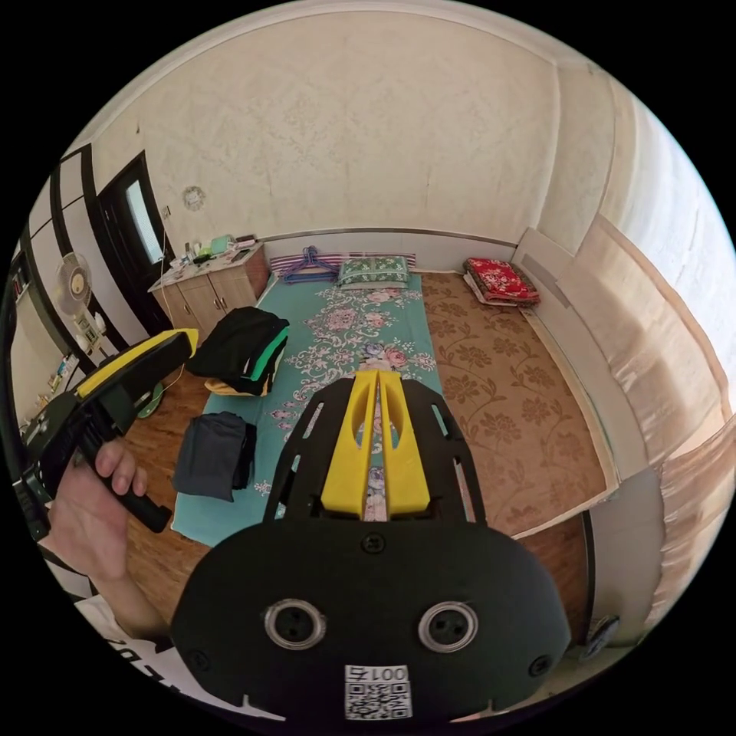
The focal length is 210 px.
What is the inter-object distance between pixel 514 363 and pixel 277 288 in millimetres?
2255

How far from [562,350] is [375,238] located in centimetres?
210.8

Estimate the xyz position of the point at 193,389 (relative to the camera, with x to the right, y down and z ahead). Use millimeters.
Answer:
(-2016, 164, 1968)

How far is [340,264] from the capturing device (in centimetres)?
206.3

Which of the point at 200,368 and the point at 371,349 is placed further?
the point at 371,349

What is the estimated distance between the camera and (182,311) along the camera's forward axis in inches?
74.87

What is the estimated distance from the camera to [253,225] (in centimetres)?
175.6

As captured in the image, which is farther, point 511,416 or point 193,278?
point 193,278

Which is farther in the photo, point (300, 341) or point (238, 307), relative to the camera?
point (238, 307)

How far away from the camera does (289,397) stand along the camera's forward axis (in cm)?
119.1

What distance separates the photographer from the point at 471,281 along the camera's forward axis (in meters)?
1.985

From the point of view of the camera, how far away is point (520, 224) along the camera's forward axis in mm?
1703

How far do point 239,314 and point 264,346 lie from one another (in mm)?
254

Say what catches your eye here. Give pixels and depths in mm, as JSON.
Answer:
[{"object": "brown floral rug", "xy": [499, 382], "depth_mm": 1258}]

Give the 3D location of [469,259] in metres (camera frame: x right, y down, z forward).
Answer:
(1.087, -1.267, 2.016)

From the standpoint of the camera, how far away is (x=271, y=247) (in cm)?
197.4

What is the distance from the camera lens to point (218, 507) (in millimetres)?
772

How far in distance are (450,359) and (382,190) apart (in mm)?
1687
